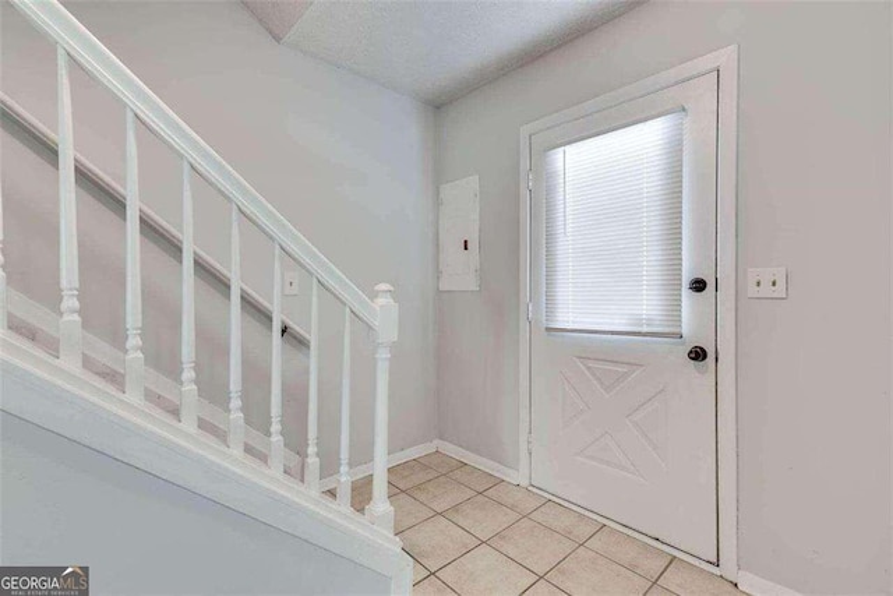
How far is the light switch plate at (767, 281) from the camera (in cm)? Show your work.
Edges: (747, 284), (787, 284)
Real size: about 15.0 cm
Size in pixels = 787 - 747 = 40 px
Focal length: about 380 px
Depth = focal length * real size / size in pixels = 380 * 15.0 / 40 = 142.5 cm
